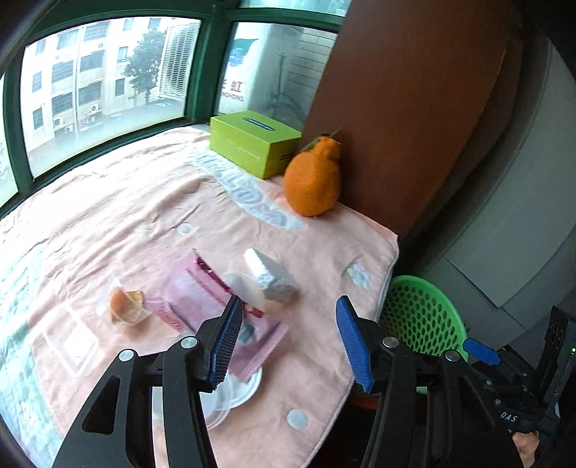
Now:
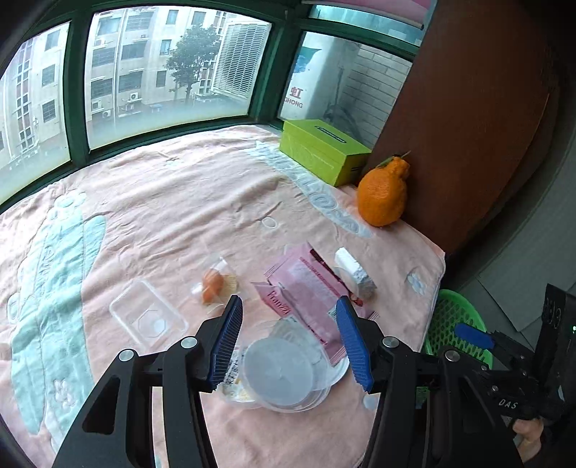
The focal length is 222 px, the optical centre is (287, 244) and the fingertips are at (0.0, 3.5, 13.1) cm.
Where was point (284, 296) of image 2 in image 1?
[174, 311]
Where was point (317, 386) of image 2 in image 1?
[223, 405]
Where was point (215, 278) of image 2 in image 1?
[117, 296]
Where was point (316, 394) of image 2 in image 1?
[219, 414]
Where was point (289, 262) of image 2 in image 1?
[177, 275]
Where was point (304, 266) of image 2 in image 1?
[189, 278]
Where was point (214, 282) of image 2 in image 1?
[114, 301]
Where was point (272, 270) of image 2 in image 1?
[165, 284]
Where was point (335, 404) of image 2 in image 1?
[253, 422]
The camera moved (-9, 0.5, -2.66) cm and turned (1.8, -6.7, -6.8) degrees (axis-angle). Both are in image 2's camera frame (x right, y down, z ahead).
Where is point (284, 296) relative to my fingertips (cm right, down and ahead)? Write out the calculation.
In image 1: (174, 311)
Lens distortion: too large to triangulate
Depth ≈ 22.3 cm
Right of the camera = (x - centre x) · depth / focal length = (284 - 287) · 22.3 / 222 = -0.3 cm
Down from the camera = (y - centre y) · depth / focal length = (296 - 244) · 22.3 / 222 = 5.2 cm
From the fingertips = (right, down, depth) - fingertips = (-0.3, 5.2, 22.3) - (0.0, 3.5, 13.1) = (-0.3, 1.7, 9.2) cm
Would closing now pinch that exact spot? no
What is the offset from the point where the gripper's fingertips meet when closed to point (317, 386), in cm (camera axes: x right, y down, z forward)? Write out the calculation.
In image 1: (223, 405)
Lens distortion: too large to triangulate
Depth ≈ 19.1 cm
Right of the camera ≈ 3.1 cm
Down from the camera ≈ 14.4 cm
From the fingertips = (right, down, depth) - fingertips = (3.1, 14.4, 19.1) - (0.0, 3.5, 13.1) = (3.1, 10.9, 6.0) cm
Would closing now pinch that exact spot? no
